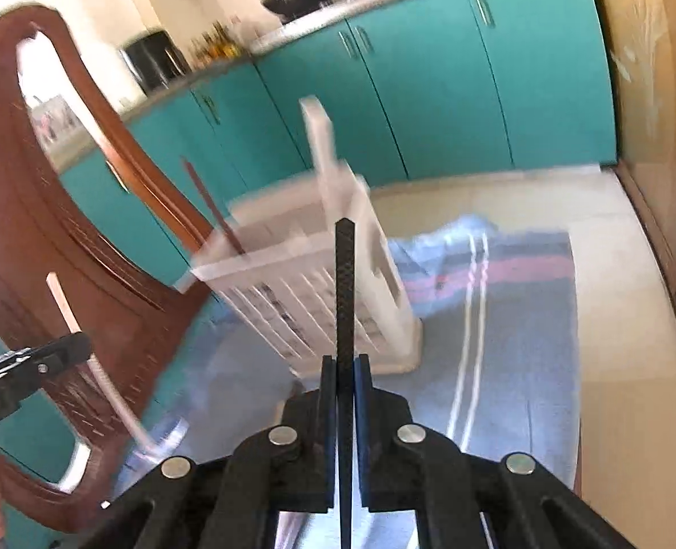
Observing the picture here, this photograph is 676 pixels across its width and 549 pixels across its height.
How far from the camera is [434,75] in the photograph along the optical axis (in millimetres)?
1025

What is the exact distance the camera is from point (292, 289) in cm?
25.2

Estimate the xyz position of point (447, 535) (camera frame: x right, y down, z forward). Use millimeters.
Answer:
(19, 47, 48)

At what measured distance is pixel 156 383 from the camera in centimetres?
33.0

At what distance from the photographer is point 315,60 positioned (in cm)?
111.5

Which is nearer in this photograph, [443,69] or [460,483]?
[460,483]

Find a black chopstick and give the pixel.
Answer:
(344,295)

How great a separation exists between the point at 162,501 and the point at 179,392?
1.238ft

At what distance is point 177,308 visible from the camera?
1.236 feet

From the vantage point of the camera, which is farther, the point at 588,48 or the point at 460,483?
the point at 588,48

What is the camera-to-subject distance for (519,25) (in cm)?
78.5

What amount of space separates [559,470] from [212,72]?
1330 millimetres

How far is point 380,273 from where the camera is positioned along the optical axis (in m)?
0.25

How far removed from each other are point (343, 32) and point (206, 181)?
2.276 feet

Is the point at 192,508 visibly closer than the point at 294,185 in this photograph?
Yes

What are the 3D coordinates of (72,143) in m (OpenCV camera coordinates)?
(-0.686, -0.338, 0.670)

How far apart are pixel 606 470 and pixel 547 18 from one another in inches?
47.76

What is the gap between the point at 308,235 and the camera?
292mm
